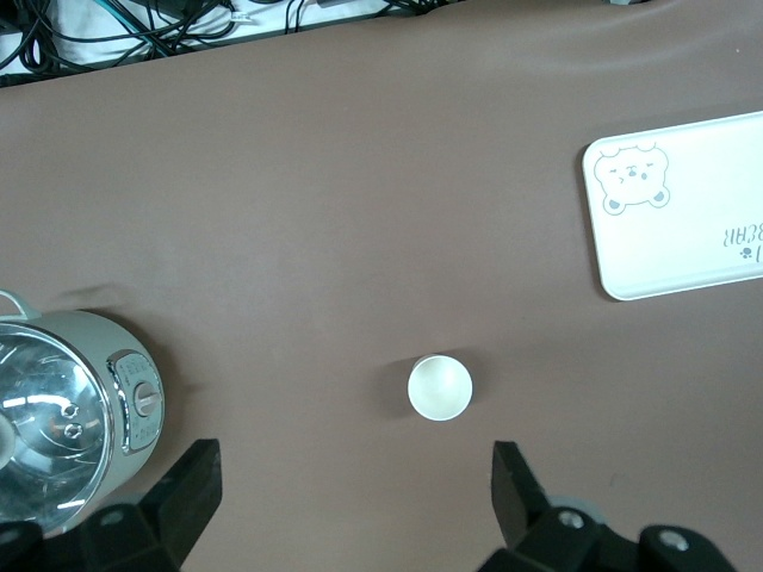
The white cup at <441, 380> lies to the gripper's right.
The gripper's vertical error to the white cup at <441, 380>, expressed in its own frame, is 8.1 cm down.
